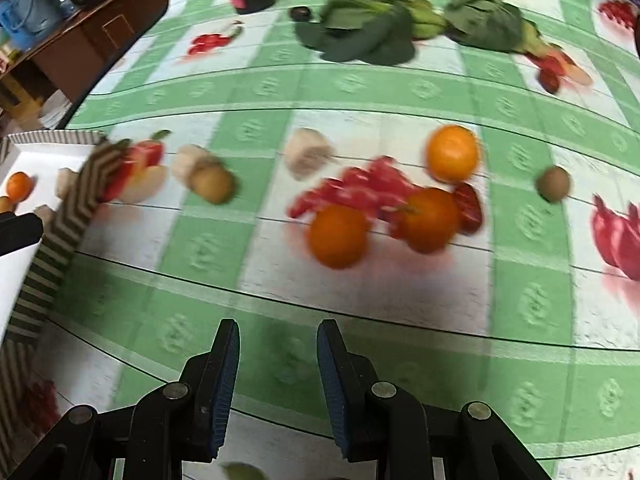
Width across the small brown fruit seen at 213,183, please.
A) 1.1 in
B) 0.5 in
A

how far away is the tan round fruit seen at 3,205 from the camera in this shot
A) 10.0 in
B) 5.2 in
A

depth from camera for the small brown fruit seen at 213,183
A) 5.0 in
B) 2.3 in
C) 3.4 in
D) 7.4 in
D

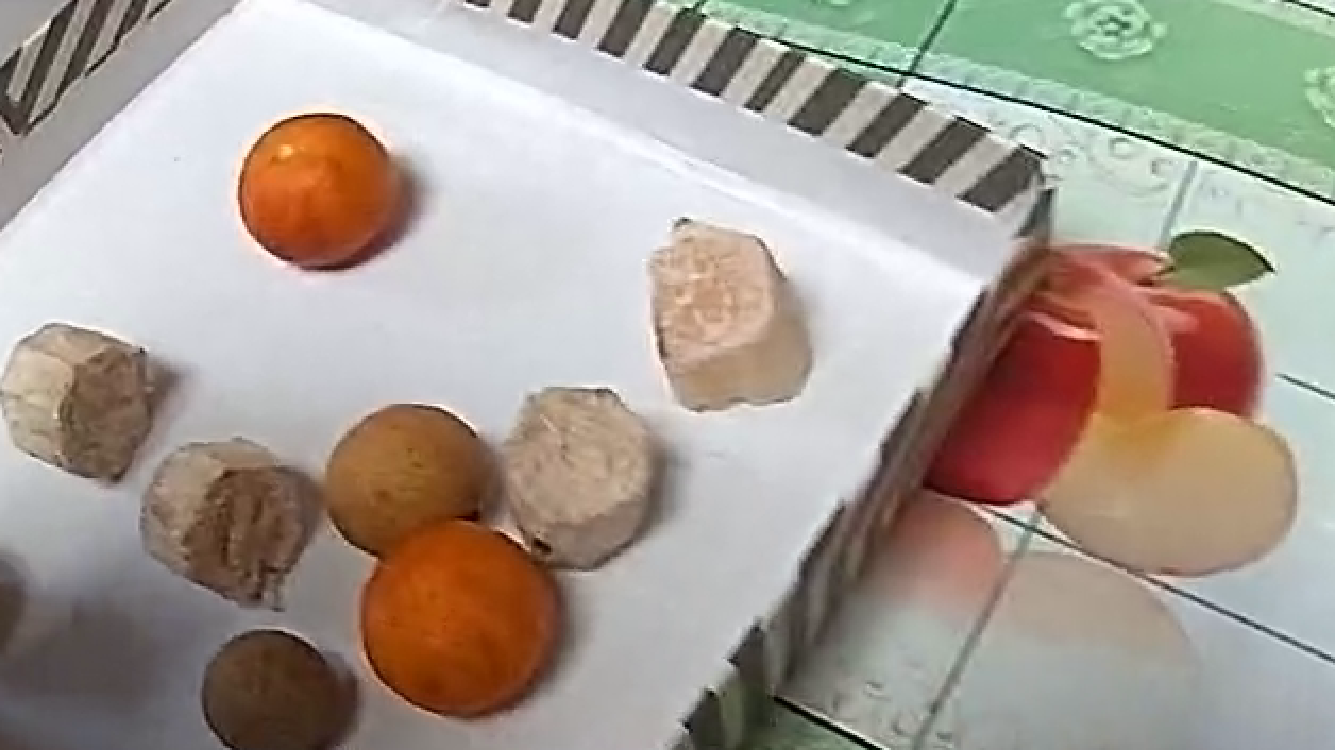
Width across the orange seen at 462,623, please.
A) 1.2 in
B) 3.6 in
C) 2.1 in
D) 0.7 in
A

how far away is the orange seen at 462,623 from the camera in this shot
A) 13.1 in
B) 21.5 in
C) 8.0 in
C

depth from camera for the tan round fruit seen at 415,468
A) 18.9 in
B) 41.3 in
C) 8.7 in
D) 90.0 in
C

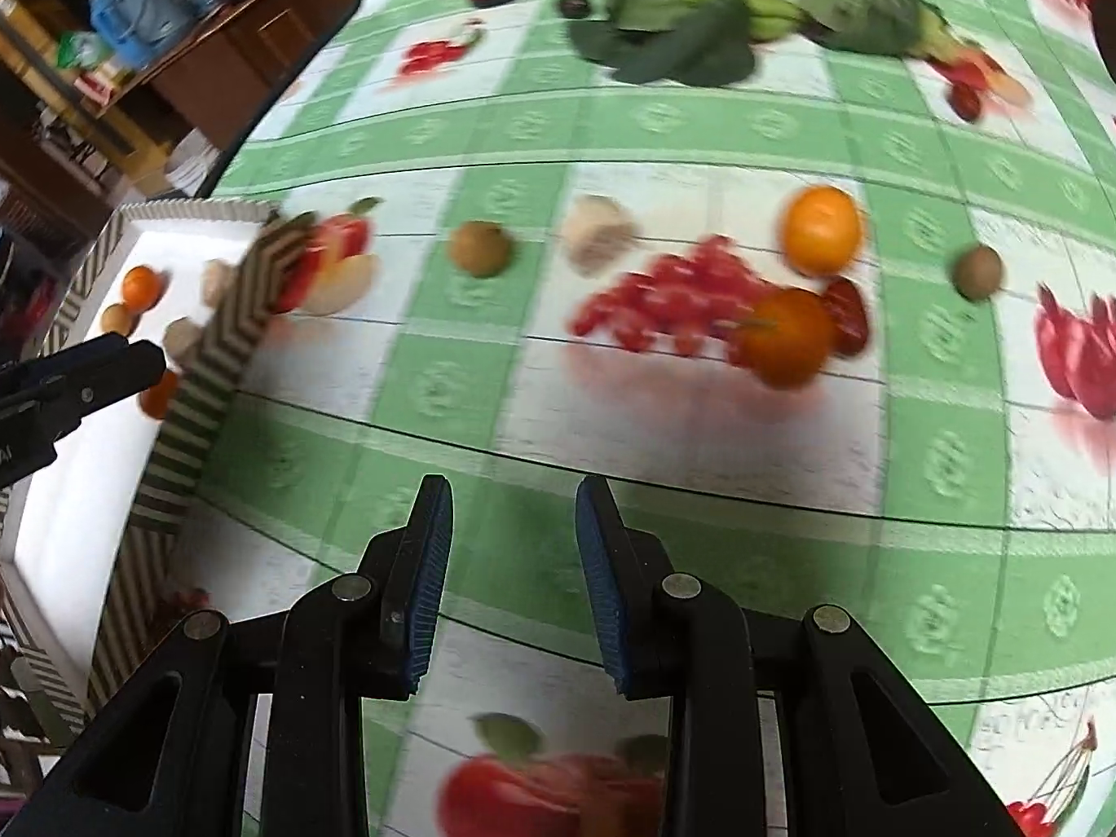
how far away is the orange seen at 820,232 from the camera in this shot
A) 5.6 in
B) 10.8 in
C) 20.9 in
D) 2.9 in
A

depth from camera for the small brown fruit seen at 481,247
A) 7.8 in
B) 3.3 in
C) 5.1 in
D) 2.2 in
A

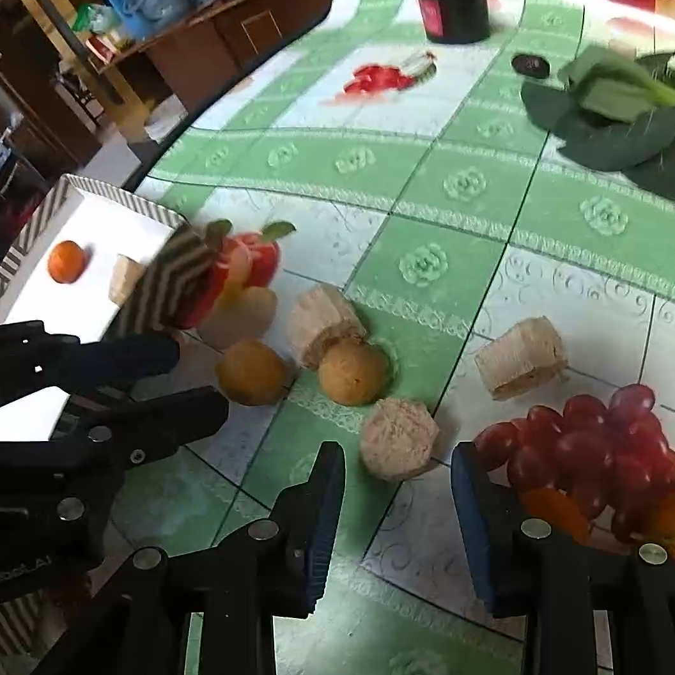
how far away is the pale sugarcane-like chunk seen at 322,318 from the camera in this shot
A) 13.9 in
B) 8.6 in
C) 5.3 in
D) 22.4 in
C

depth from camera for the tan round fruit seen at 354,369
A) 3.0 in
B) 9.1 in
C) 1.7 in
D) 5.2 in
D

